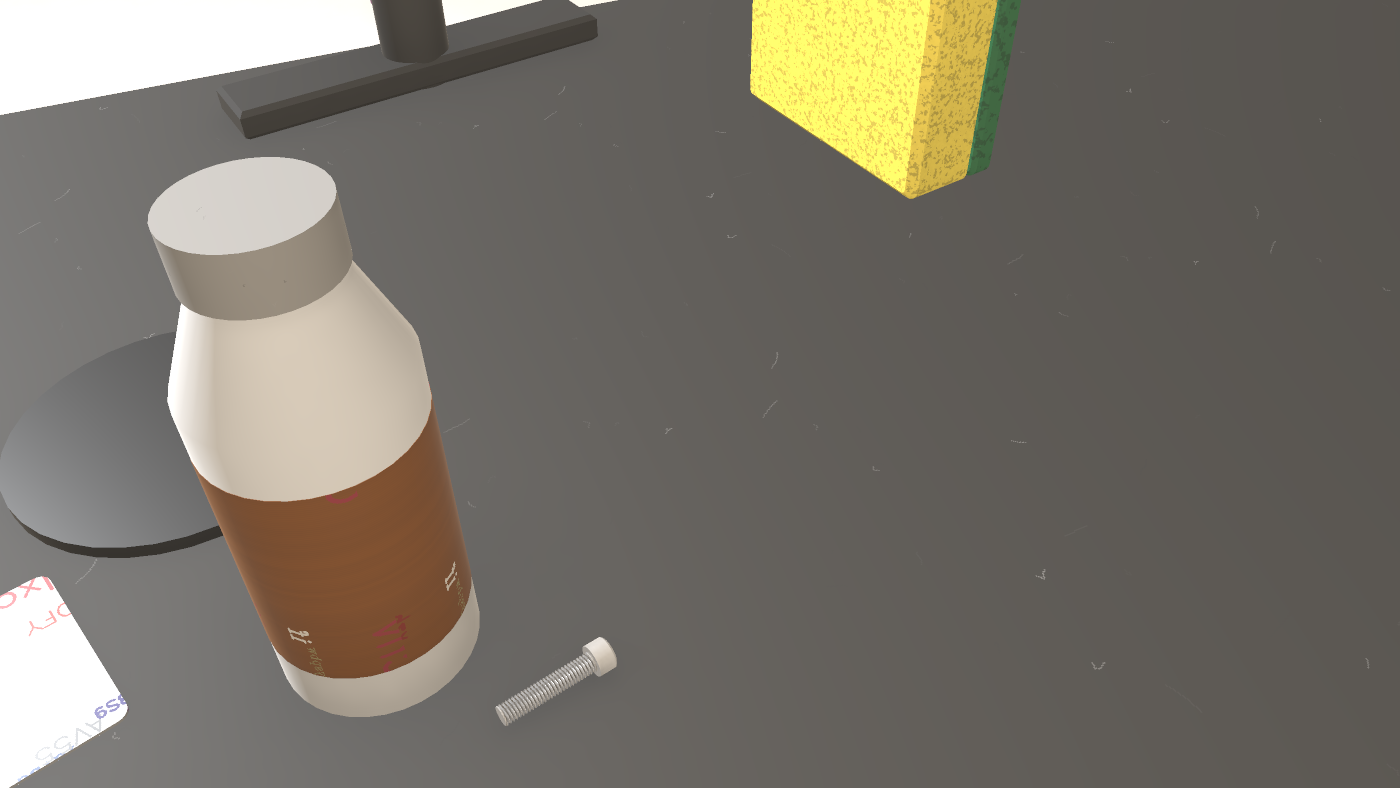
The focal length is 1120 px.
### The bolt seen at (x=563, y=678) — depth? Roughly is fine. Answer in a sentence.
The camera sees the bolt seen at (x=563, y=678) at a depth of 248 mm.

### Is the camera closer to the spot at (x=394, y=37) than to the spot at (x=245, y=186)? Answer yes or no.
No.

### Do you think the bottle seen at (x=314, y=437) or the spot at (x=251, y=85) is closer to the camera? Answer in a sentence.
Out of the bottle seen at (x=314, y=437) and the spot at (x=251, y=85), closest to the camera is the bottle seen at (x=314, y=437).

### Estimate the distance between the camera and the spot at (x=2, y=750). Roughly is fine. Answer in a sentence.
The range from the camera to the spot at (x=2, y=750) is 241 mm.

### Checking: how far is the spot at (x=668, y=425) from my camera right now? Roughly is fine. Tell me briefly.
The depth of the spot at (x=668, y=425) is 317 mm.

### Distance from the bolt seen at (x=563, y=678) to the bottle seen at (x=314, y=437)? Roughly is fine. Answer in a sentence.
The bottle seen at (x=314, y=437) and the bolt seen at (x=563, y=678) sit about 86 mm from each other.

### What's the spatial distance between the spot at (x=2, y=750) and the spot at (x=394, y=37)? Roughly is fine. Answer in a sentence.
The vector from the spot at (x=2, y=750) to the spot at (x=394, y=37) has a length of 310 mm.

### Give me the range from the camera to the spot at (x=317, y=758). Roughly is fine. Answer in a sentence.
Relative to the camera, the spot at (x=317, y=758) sits at a depth of 240 mm.

